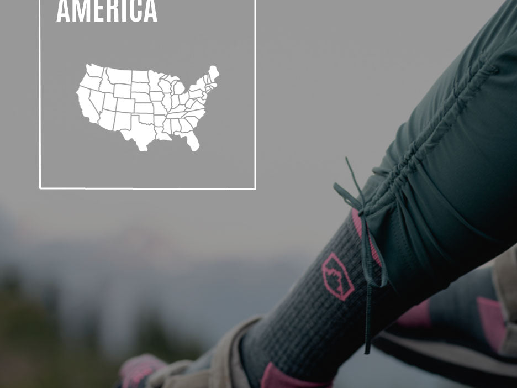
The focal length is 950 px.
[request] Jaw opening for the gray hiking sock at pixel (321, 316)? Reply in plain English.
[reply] About 8.6 cm.
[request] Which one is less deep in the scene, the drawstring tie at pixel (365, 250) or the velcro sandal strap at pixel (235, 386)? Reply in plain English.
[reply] Should be the drawstring tie.
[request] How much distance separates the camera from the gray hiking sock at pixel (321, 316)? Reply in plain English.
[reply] Depth: 91.2 cm.
